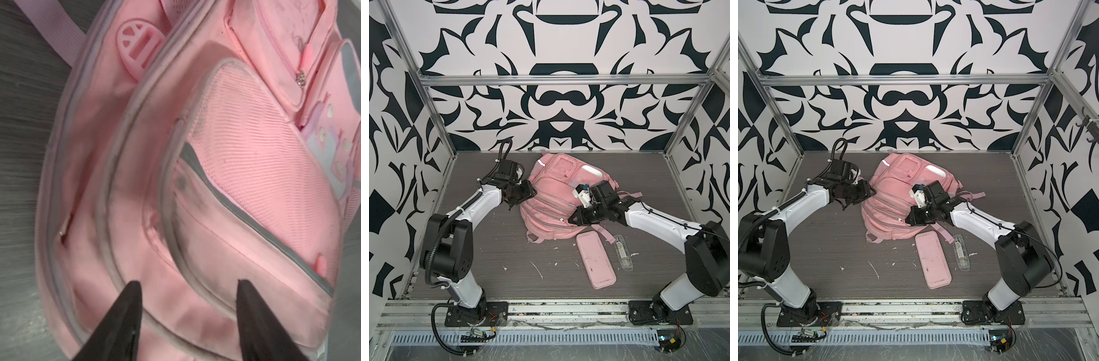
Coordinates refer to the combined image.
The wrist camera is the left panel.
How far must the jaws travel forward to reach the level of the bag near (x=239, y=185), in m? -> 0.079 m or so.
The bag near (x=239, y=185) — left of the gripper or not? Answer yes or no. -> No.
